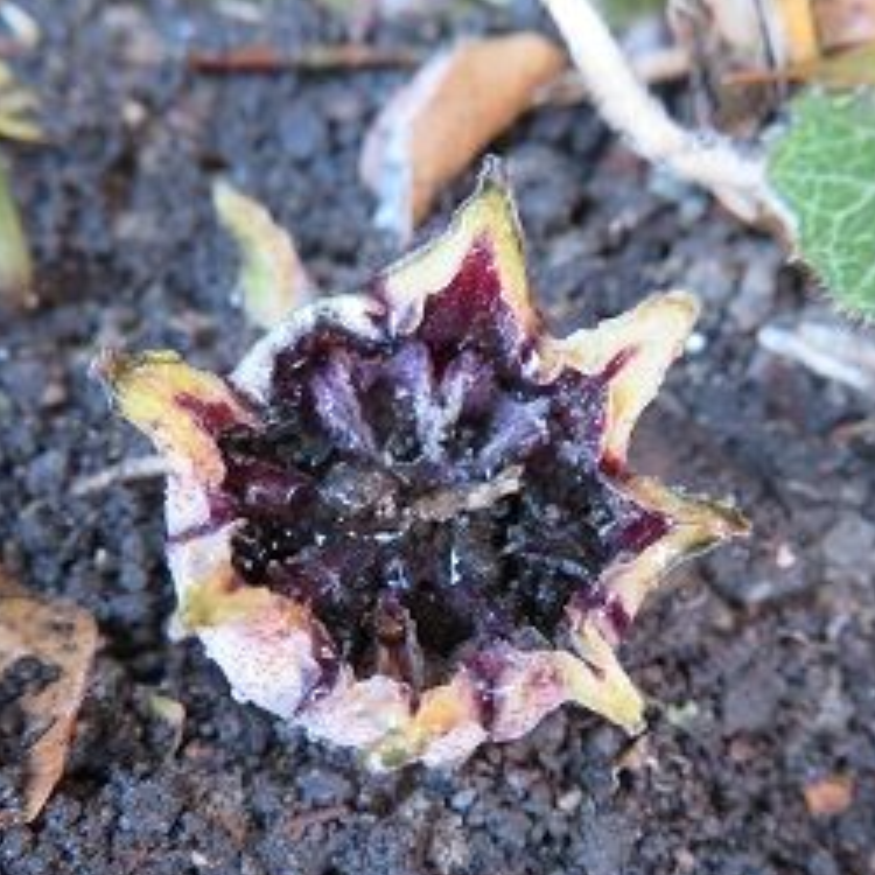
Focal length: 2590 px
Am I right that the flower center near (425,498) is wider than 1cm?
yes
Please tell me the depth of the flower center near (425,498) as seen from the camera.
18.7cm
